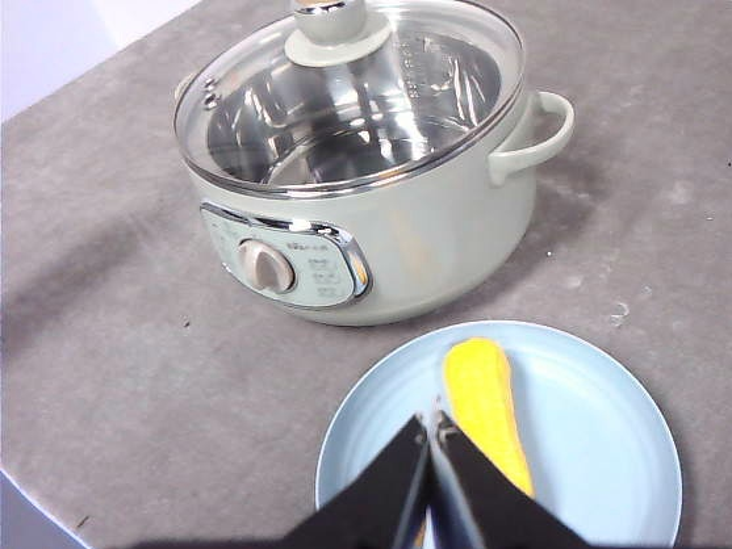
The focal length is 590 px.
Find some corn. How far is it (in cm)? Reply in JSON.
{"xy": [485, 407], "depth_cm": 33.7}
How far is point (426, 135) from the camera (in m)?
0.503
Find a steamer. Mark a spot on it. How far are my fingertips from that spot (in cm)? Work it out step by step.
Where the fingertips would meet: at (430, 427), depth ≈ 13.4 cm
Steamer: at (394, 251), depth ≈ 36.1 cm
Forward = object depth − fingertip depth = 36.1 − 13.4 = 22.7 cm
Right of the fingertips ≈ -2.2 cm
Down from the fingertips ≈ -6.4 cm
Straight-line distance = √(forward² + right² + down²) = √(22.7² + (-2.2)² + (-6.4)²) = 23.7 cm
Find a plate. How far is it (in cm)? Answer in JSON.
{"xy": [592, 448], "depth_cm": 34.9}
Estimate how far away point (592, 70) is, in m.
0.611
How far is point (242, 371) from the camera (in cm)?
43.1
